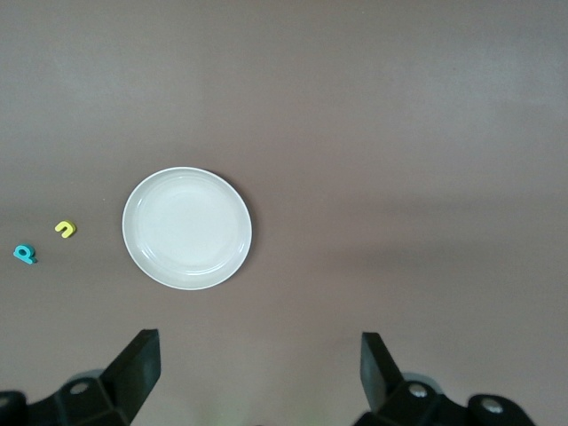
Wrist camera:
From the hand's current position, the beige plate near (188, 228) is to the left.
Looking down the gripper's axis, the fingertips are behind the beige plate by 39.0 cm.
